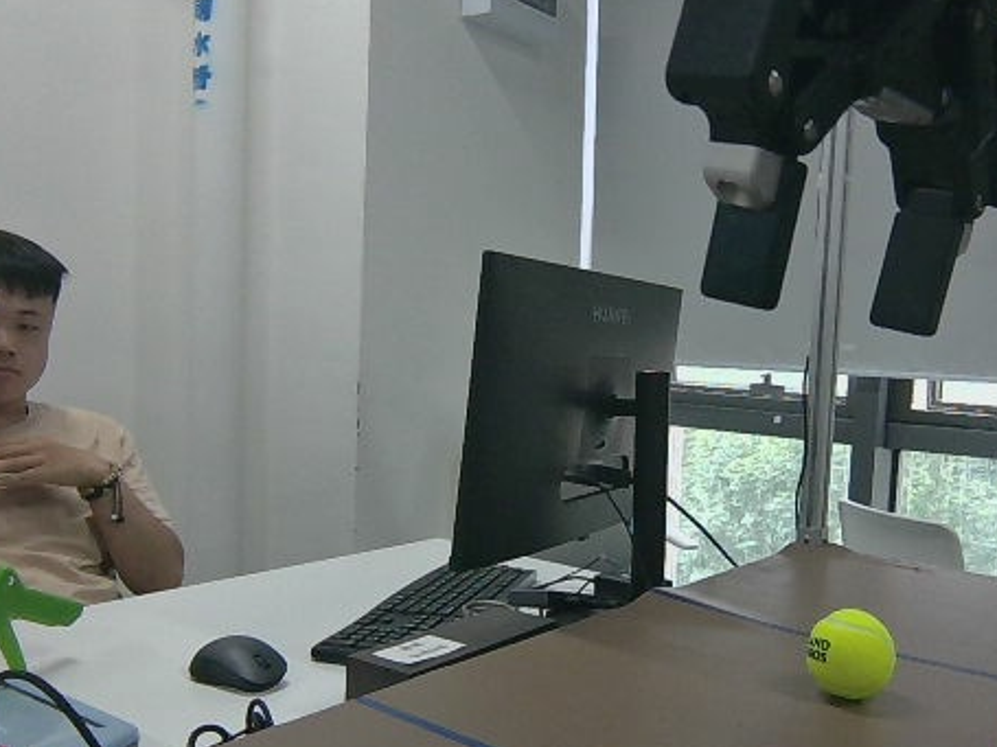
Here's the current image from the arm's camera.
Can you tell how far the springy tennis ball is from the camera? The springy tennis ball appears at a camera distance of 77.3 centimetres.
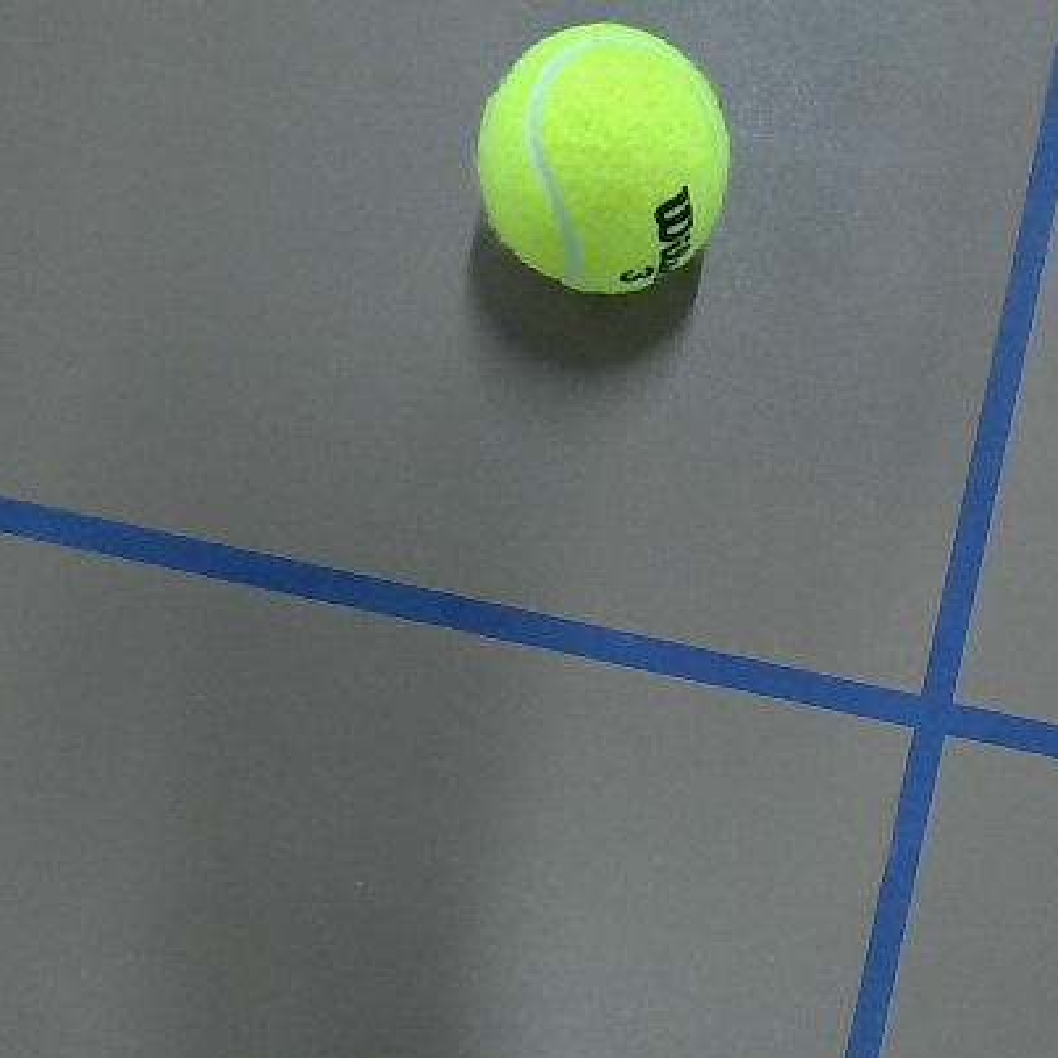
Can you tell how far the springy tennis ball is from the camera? The springy tennis ball appears at a camera distance of 30.5 centimetres.
